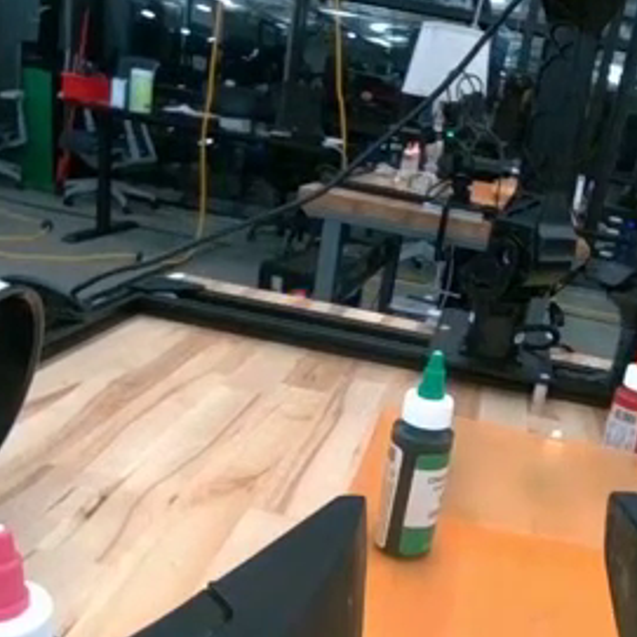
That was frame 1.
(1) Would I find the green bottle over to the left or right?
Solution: Right
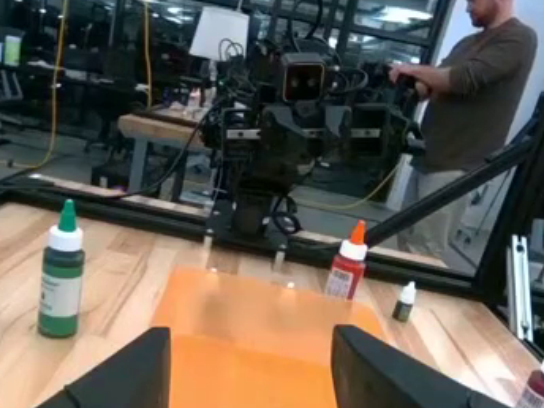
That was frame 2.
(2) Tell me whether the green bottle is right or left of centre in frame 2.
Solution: Left
